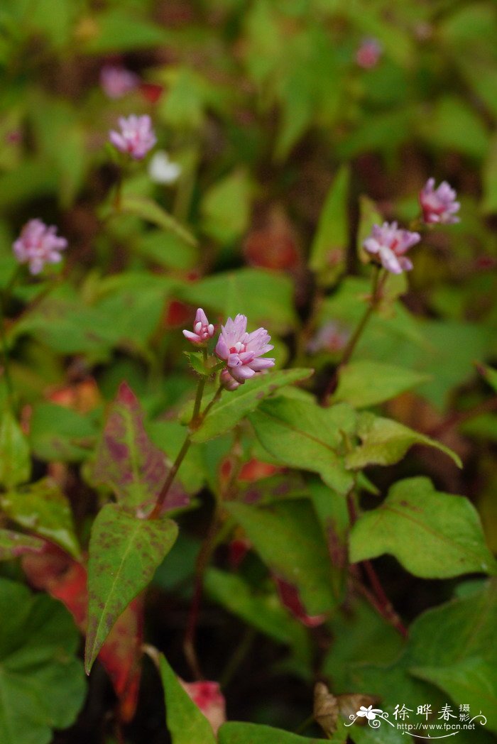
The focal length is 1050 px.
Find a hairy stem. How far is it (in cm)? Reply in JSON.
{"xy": [358, 330], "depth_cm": 29.3}
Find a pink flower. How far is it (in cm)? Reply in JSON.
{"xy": [243, 349], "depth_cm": 23.0}
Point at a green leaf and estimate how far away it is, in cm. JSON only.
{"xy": [121, 568], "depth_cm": 22.6}
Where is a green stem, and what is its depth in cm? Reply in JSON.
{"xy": [186, 445], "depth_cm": 23.7}
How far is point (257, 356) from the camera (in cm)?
22.9
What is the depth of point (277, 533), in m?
0.277
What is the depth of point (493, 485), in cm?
37.8
